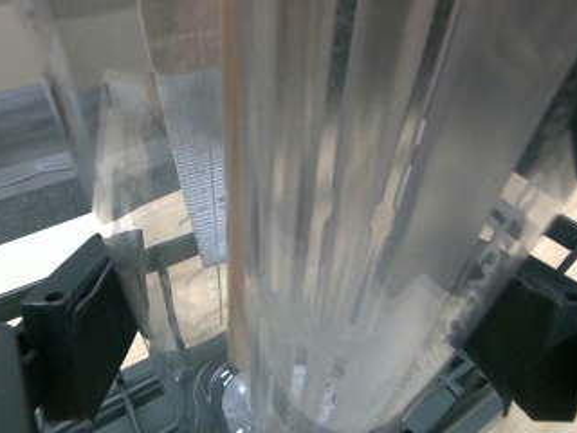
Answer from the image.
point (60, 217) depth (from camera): 120.0 cm
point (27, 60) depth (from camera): 113.6 cm
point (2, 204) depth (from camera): 121.3 cm
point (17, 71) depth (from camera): 113.4 cm
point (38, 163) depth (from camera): 139.4 cm
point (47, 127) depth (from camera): 158.0 cm
